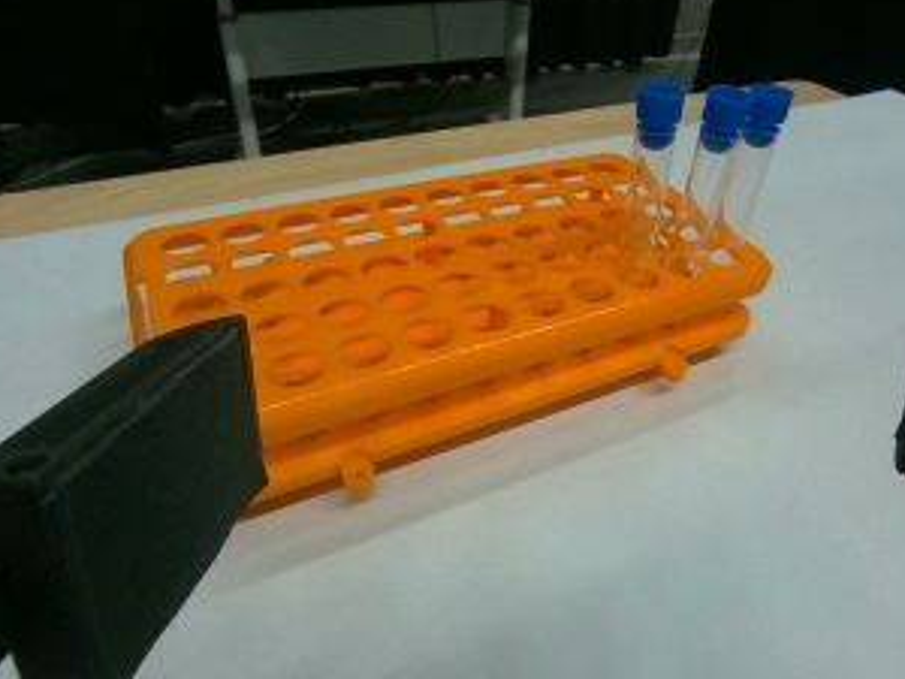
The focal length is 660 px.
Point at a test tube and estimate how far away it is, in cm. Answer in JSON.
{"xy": [659, 98], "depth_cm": 21.8}
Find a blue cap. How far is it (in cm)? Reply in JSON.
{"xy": [725, 107], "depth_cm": 22.4}
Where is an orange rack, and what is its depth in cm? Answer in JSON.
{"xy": [447, 309], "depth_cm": 23.8}
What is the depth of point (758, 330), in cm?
32.1
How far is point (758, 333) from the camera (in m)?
0.320
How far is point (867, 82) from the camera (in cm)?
117.9
